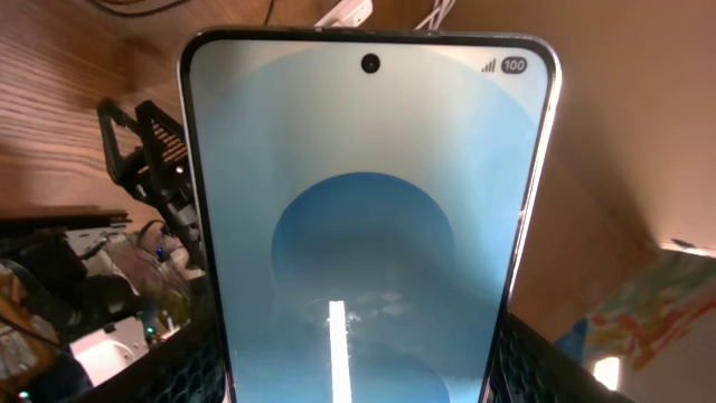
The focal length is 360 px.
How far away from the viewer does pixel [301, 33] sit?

Roughly 67 mm.

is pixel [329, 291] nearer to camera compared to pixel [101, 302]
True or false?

True.

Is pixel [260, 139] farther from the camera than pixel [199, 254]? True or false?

False.

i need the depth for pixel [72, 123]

Roughly 370 mm.

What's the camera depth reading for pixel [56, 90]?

Roughly 327 mm.

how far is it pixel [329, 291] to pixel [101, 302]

Roughly 455 mm.

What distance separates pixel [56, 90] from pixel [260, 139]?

Roughly 371 mm.

